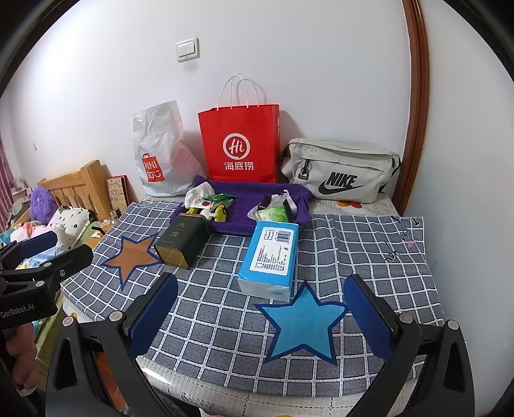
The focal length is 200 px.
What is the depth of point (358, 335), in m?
0.259
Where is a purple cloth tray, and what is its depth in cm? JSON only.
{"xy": [250, 194], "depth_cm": 62.5}
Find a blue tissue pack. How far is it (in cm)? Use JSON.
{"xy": [266, 272], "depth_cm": 32.3}
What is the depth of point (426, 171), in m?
0.491
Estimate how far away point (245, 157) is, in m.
0.585
